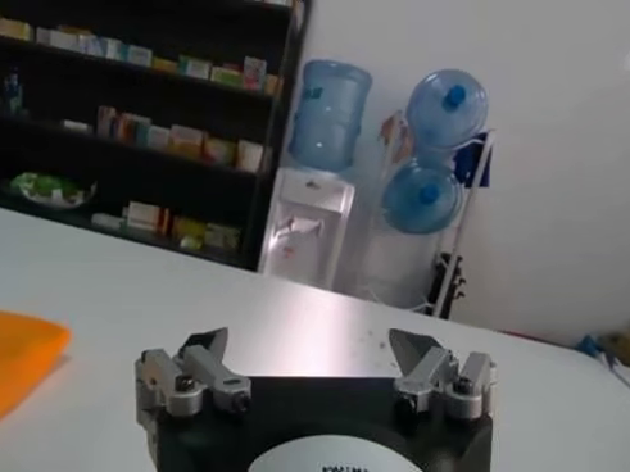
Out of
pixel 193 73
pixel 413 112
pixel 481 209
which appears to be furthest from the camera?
pixel 481 209

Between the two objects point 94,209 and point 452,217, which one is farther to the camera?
point 94,209

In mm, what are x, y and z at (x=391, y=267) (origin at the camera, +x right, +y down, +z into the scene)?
(343, 142, 1944)

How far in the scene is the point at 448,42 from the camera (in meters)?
1.757

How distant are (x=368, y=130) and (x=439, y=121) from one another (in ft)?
1.418

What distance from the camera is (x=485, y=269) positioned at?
194.0cm

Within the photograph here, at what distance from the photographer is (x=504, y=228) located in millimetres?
1899

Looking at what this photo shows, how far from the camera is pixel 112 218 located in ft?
6.012

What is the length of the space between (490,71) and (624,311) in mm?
1206

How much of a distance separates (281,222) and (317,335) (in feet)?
3.591

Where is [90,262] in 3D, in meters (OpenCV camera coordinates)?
(-0.318, 0.037, 0.580)

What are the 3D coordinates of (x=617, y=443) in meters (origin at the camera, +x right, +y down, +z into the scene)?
(0.312, 0.214, 0.453)

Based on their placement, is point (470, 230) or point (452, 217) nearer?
point (452, 217)

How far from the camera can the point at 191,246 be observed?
174.1cm

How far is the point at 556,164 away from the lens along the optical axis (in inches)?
72.12

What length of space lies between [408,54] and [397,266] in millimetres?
898

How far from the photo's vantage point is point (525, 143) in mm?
1820

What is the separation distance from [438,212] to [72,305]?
123.8cm

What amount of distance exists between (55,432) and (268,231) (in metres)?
1.319

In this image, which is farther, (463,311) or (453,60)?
(463,311)

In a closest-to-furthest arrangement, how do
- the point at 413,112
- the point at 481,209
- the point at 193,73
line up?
the point at 413,112
the point at 193,73
the point at 481,209

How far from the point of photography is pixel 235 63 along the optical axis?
1.822m

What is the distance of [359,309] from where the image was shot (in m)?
0.640
